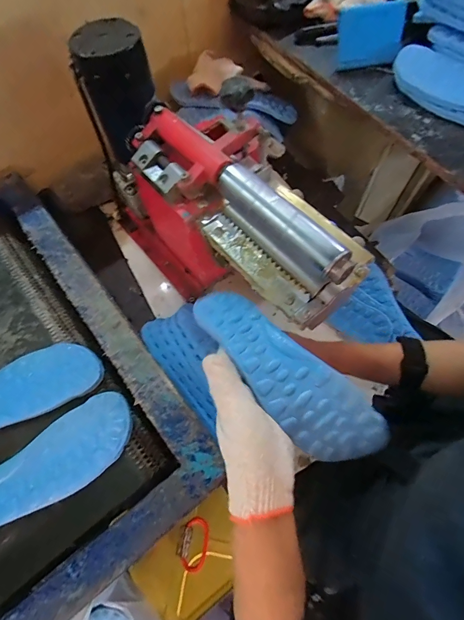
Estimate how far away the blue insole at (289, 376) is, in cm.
33.6
